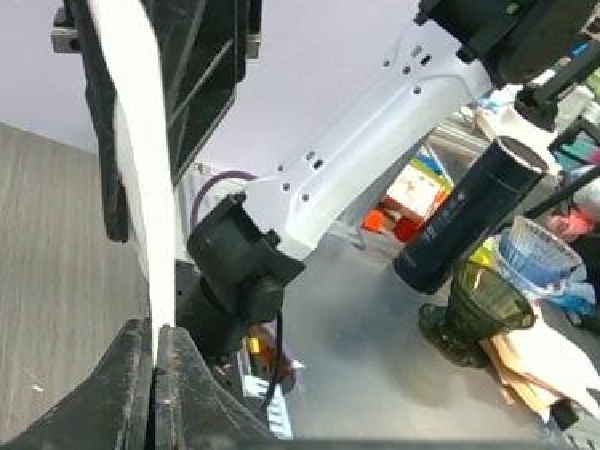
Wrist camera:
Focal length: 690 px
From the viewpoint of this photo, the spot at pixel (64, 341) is 553 millimetres away.
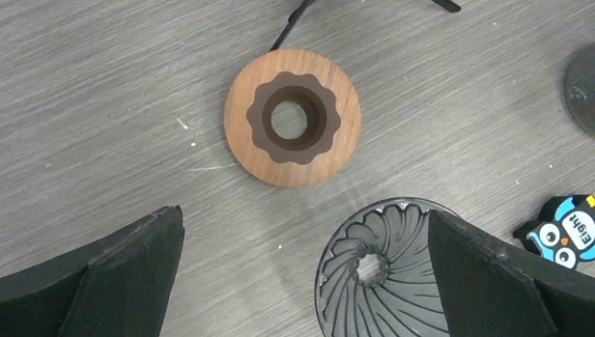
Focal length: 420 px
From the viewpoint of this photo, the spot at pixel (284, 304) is 319 millimetres away.
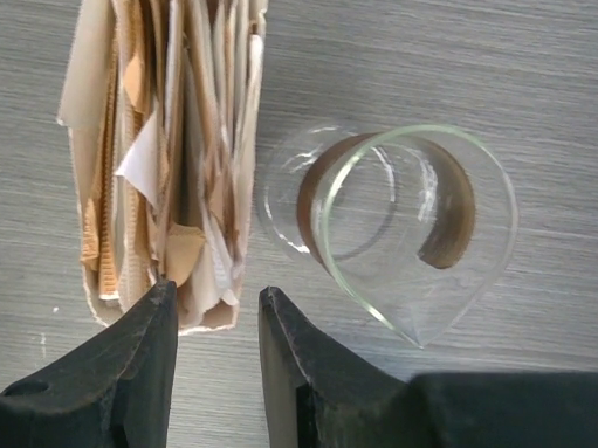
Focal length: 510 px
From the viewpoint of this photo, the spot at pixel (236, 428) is 329 millimetres away.
